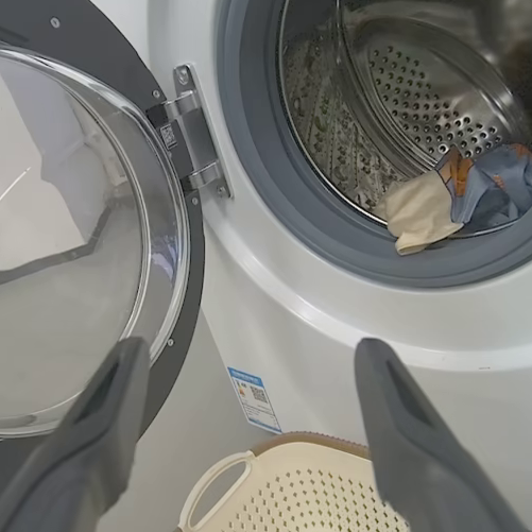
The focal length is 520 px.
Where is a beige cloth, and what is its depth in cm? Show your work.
Location: (417, 204)
Edge pixels: (388, 227), (450, 195)
Apparent size = √((450 - 388)² + (227 - 195)²) = 70 px
Physical size ≈ 6.5 cm
Distance = focal length × physical size / apparent size = 520 × 6.5 / 70 = 48.3 cm
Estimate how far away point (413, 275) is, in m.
0.448
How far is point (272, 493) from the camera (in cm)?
55.4
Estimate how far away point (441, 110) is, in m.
0.619
